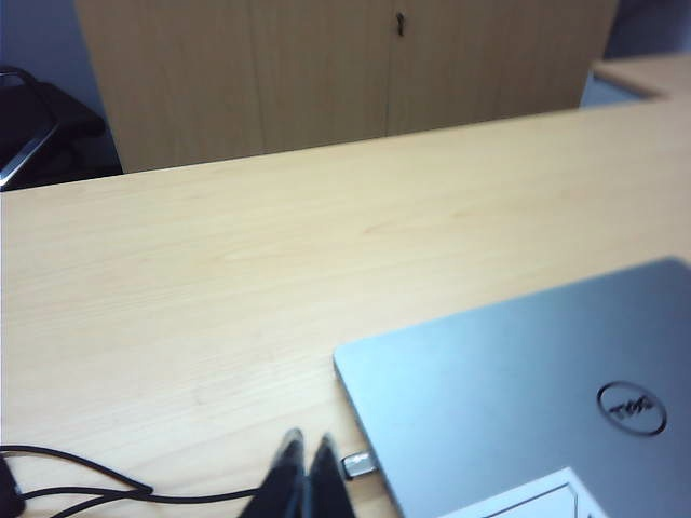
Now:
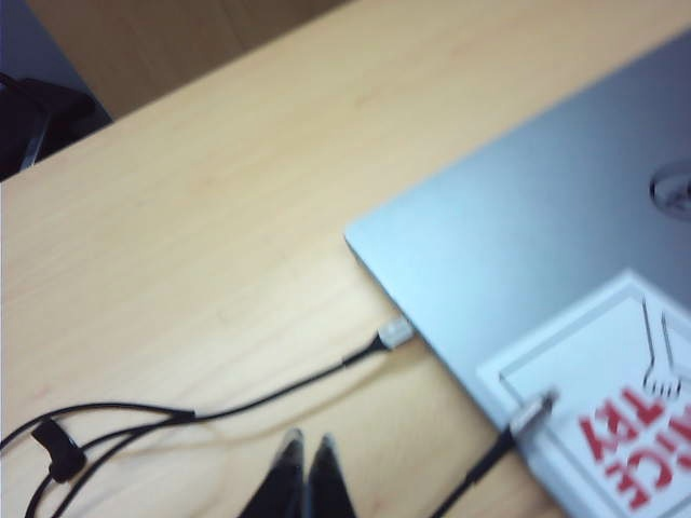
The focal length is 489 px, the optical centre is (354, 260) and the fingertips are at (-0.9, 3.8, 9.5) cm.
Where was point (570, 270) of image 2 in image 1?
[522, 450]
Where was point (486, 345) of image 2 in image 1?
[439, 501]
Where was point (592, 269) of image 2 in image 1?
[540, 454]
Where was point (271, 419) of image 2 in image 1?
[219, 516]
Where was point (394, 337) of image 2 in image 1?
[358, 468]
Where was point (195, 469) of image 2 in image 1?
out of view
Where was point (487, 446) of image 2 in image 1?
out of view
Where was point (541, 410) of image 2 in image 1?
out of view
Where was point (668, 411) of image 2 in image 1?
out of view
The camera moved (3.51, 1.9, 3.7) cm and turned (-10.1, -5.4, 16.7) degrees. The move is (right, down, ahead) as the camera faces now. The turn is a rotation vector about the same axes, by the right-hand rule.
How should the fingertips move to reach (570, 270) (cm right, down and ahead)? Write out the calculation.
Same point in image 1: (522, 450)
Lens distortion: small
With the camera's turn undone = (522, 450) rotated by (10.1, 5.4, -16.7) degrees = (602, 301)
Disparity in x = 602 − 570 = 32 px
Pixels from centre = 602 − 354 = 248 px
Depth = (focal length × move right − pixels from centre × move ahead) / disparity = (489 × 3.51 − 248 × 3.7) / 32 = (1716.39 − 917.6) / 32 = 798.79 / 32 = 25.0 cm
Right of the camera = (x − centre x) × depth / focal length = (570 − 354) × 25.0 / 489 = 11.0 cm
Down from the camera = (y − centre y) × depth / focal length = (270 − 260) × 25.0 / 489 = 0.5 cm
Offset = (right, down, depth) − fingertips = (11.0, 0.5, 25.0) − (-0.9, 3.8, 9.5) = (11.9, -3.3, 15.5) cm
Is that point where the fingertips would close? no
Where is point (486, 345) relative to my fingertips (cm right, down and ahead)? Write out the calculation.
Same point in image 1: (439, 501)
Lens distortion: small
With the camera's turn undone = (439, 501) rotated by (10.1, 5.4, -16.7) degrees = (532, 368)
Disparity in x = 532 − 486 = 46 px
Pixels from centre = 532 − 354 = 178 px
Depth = (focal length × move right − pixels from centre × move ahead) / disparity = (489 × 3.51 − 178 × 3.7) / 46 = (1716.39 − 658.6) / 46 = 1057.79 / 46 = 23.0 cm
Right of the camera = (x − centre x) × depth / focal length = (486 − 354) × 23.0 / 489 = 6.2 cm
Down from the camera = (y − centre y) × depth / focal length = (345 − 260) × 23.0 / 489 = 4.0 cm
Offset = (right, down, depth) − fingertips = (6.2, 4.0, 23.0) − (-0.9, 3.8, 9.5) = (7.1, 0.2, 13.5) cm
Is that point where the fingertips would close? no
